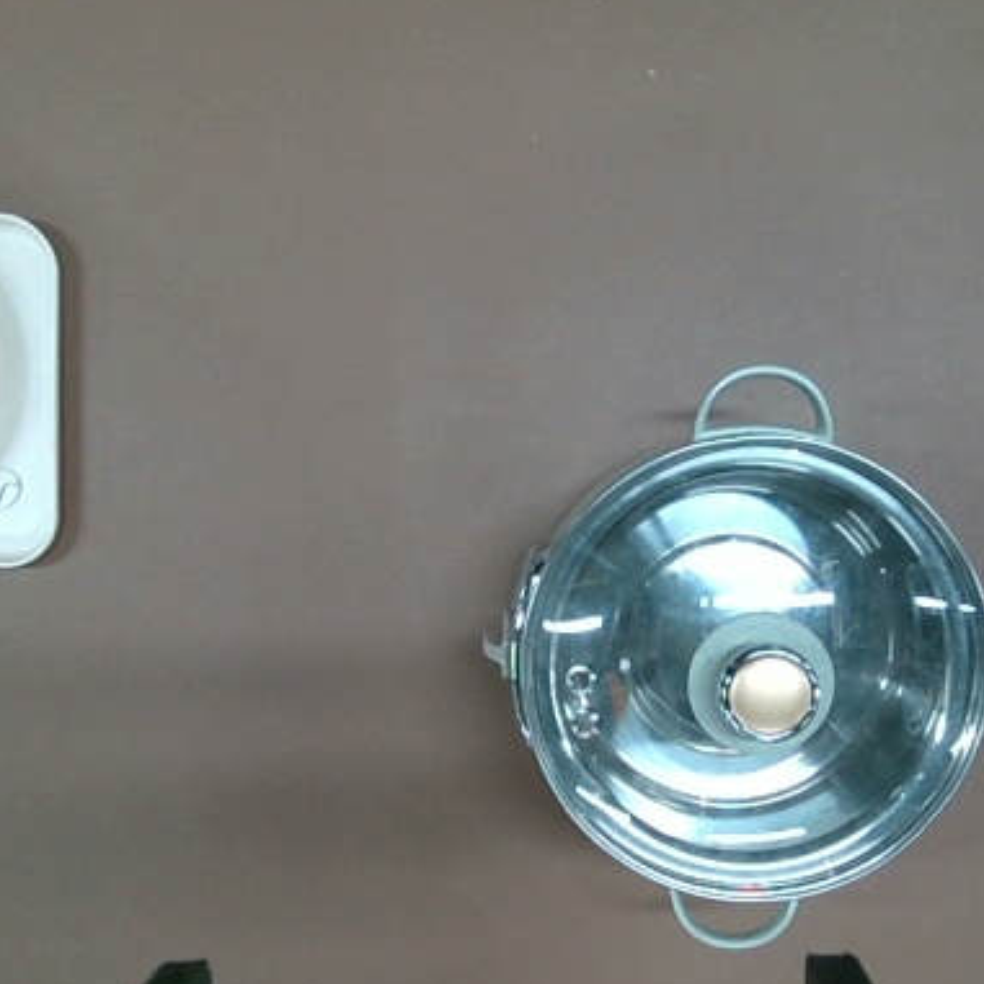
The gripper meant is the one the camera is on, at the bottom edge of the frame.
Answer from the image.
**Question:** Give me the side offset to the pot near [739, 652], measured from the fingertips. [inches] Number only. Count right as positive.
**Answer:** +3.5

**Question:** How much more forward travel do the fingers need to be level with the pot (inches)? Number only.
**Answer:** 12.1

